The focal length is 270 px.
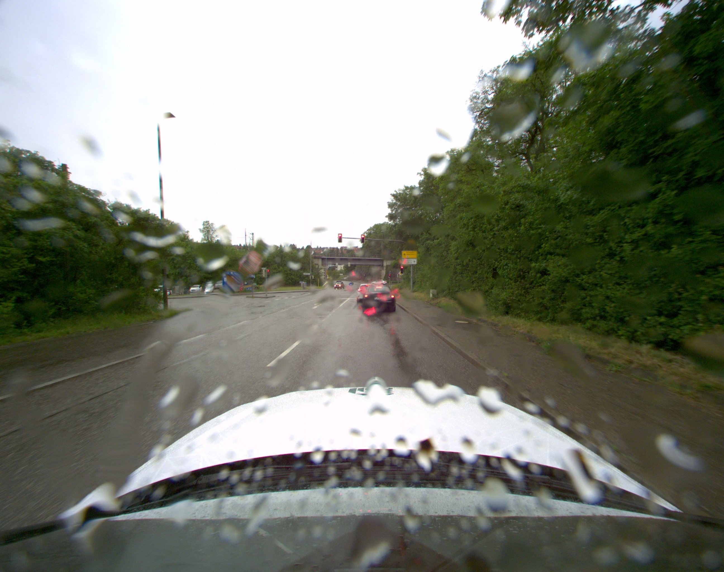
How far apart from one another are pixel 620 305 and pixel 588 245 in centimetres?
148

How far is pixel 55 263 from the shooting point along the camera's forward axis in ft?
32.9

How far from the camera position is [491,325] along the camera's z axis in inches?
346

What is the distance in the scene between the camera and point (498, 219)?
36.5ft

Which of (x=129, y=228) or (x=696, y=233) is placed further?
(x=129, y=228)

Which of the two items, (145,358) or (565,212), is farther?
(565,212)

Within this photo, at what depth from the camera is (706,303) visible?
13.8ft

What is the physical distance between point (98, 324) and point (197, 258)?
6110 centimetres

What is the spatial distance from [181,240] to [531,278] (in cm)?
1553

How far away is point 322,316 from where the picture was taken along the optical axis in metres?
11.4

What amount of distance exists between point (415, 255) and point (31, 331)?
2651 centimetres

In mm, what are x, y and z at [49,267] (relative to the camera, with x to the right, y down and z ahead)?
(-12036, -643, 10282)

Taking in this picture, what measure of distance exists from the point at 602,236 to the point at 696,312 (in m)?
2.47

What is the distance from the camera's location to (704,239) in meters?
4.06

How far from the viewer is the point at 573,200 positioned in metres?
7.09

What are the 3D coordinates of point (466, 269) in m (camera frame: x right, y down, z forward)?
(5.21, -0.79, 14.17)

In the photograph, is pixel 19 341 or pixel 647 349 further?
pixel 19 341

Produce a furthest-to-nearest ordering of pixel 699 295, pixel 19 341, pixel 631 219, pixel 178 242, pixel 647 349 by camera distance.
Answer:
pixel 178 242, pixel 19 341, pixel 631 219, pixel 647 349, pixel 699 295

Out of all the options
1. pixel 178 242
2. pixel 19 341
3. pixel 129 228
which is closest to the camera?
pixel 19 341

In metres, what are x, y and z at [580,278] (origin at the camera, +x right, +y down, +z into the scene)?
(4.94, -0.13, 6.28)

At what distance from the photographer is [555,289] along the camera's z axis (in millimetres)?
7444

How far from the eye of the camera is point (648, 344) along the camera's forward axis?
502 cm

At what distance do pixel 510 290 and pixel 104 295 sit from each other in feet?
52.2
